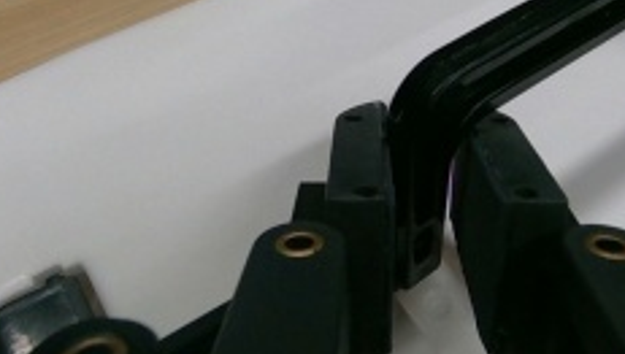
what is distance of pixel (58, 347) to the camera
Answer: 2.4 inches
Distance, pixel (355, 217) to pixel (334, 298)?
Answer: 0.7 inches
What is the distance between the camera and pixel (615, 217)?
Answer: 6.3 inches
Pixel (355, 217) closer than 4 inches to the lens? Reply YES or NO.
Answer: YES
